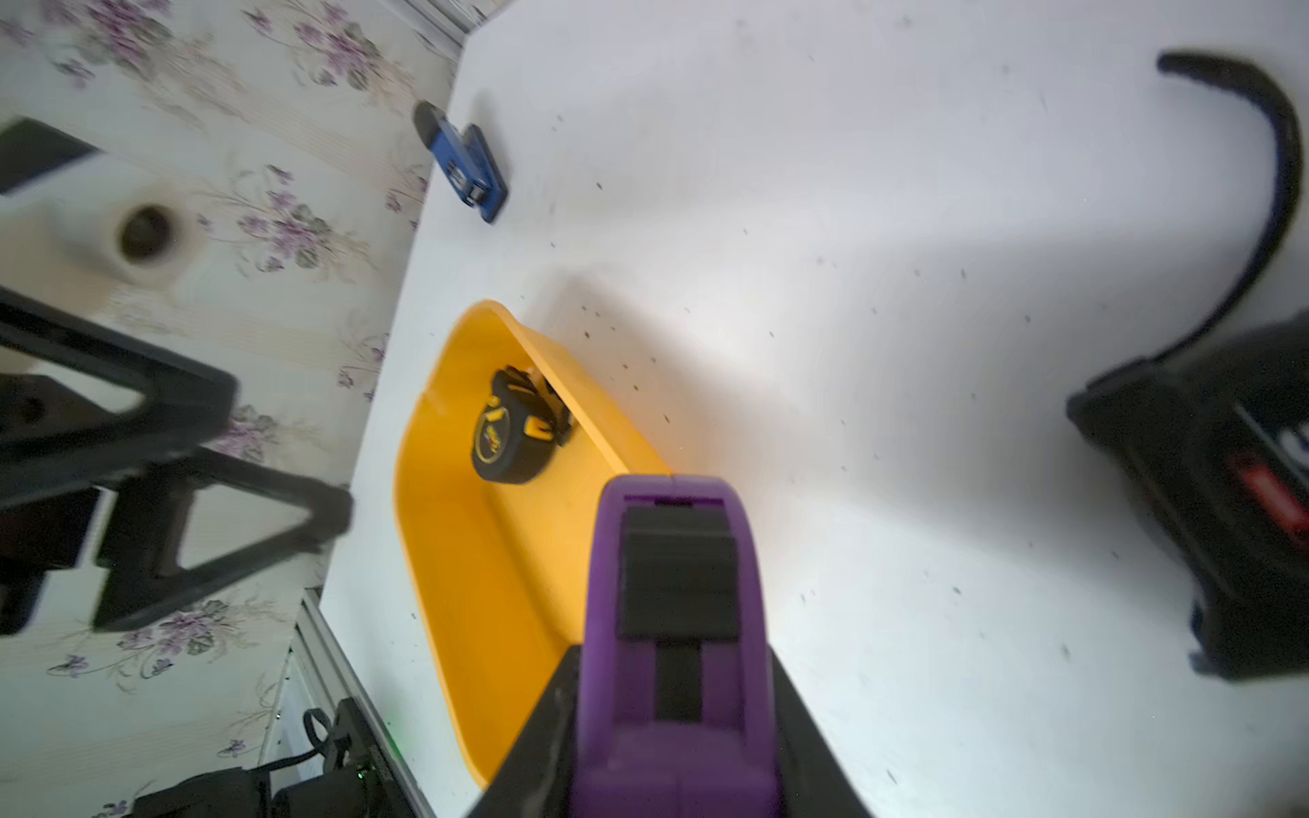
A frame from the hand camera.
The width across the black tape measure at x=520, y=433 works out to 6.3 cm.
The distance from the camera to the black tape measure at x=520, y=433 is 30.0 cm.
